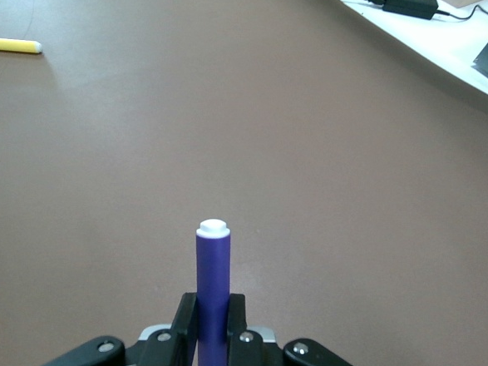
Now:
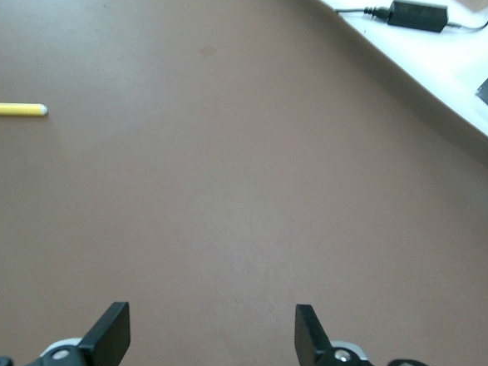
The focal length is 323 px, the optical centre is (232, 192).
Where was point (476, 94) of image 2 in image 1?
[472, 66]
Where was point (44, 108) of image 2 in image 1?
[39, 45]
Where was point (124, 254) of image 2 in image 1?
[125, 181]
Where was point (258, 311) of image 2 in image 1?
[282, 240]
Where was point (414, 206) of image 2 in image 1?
[432, 149]
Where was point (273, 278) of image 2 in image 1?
[296, 208]
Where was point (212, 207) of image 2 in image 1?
[224, 141]
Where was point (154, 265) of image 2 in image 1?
[160, 193]
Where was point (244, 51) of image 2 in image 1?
[250, 16]
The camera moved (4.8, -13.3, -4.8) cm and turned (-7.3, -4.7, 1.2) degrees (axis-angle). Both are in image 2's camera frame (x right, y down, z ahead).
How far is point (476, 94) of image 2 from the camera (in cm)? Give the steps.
Same point in image 1: (472, 66)
Lens distortion: small
Without the rotation = (472, 66) rotated by (7.3, 4.7, -1.2) degrees = (530, -2)
Shift in y = -2 - 94 = -96 px
Pixels from centre = -2 - 192 = -194 px
Depth = (focal length · move down - pixels from centre · move ahead) / shift = (323 · (-13.3) - (-194) · (-4.8)) / (-96) = (-4295.9 - 931.2) / (-96) = -5227.1 / (-96) = 54.4 cm
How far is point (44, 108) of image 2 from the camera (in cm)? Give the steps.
Same point in image 1: (39, 45)
Lens distortion: small
Without the rotation = (39, 45) rotated by (7.3, 4.7, -1.2) degrees = (58, 4)
Shift in y = 4 - 108 = -104 px
Pixels from centre = 4 - 192 = -188 px
Depth = (focal length · move down - pixels from centre · move ahead) / shift = (323 · (-13.3) - (-188) · (-4.8)) / (-104) = (-4295.9 - 902.4) / (-104) = -5198.3 / (-104) = 50.0 cm
